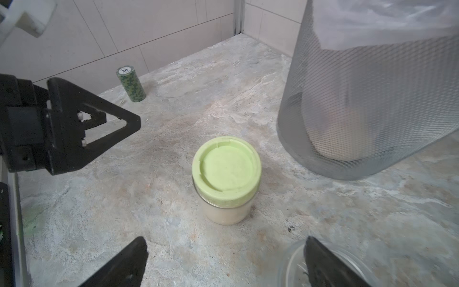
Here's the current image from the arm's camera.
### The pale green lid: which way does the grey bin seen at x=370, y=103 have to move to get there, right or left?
left

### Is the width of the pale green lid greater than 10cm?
No

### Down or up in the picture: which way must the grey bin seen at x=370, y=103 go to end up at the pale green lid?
down

